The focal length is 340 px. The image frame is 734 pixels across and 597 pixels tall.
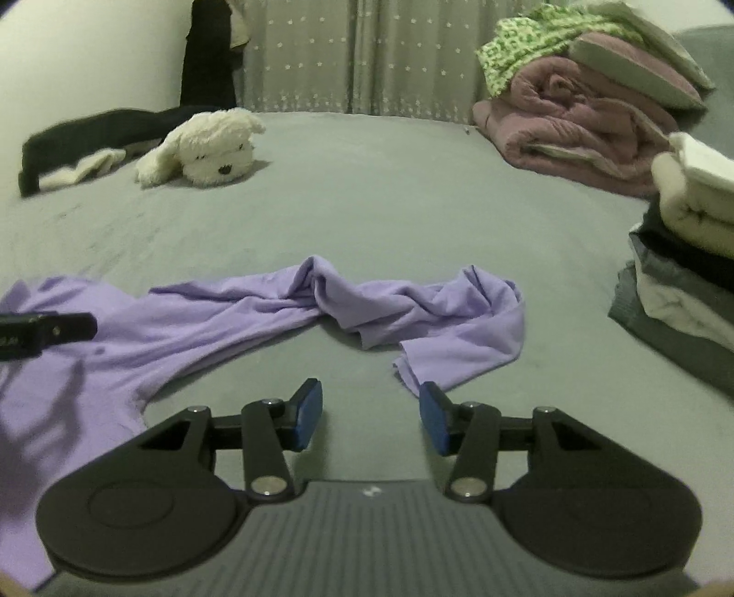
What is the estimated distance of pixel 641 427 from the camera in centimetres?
16.1

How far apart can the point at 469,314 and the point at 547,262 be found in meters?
0.155

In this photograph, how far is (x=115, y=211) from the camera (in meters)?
0.394

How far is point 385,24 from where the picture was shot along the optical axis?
5.427ft

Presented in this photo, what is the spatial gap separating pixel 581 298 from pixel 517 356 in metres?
0.123

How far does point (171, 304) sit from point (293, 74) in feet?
7.888

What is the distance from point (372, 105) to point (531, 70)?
1.676m

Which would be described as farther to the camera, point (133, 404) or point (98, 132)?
point (98, 132)

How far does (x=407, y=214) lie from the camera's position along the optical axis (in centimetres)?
39.2

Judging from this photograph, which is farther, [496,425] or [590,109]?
[590,109]

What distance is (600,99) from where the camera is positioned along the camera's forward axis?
557 mm

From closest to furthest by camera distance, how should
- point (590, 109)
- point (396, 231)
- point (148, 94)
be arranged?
point (396, 231)
point (590, 109)
point (148, 94)

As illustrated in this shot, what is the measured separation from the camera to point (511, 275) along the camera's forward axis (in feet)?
0.973

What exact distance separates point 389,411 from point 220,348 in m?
0.107

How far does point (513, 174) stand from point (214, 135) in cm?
55.7

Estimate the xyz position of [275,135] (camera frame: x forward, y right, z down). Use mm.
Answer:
(815, -250, -456)

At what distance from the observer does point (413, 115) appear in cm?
203.9

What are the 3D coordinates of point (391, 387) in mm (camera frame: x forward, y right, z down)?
(191, 13, 47)

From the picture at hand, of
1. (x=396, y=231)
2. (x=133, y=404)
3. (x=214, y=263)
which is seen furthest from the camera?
(x=396, y=231)

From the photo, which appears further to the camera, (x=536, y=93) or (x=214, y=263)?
(x=536, y=93)

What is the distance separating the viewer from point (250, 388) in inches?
7.20

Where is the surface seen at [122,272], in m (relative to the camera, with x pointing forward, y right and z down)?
(0.272, -0.242, -0.033)

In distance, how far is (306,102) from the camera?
2.078m
